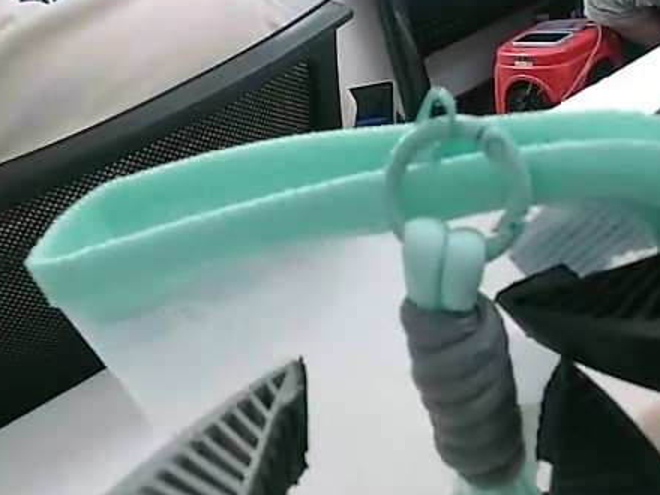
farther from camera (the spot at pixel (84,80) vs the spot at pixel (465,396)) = spot at pixel (84,80)
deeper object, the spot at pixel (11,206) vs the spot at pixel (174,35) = spot at pixel (174,35)
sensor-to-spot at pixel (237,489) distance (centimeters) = 9.5
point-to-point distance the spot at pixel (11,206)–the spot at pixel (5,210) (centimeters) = 0.5
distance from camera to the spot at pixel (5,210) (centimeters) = 48.2
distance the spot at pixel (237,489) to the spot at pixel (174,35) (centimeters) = 53.5
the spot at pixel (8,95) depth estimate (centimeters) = 53.9
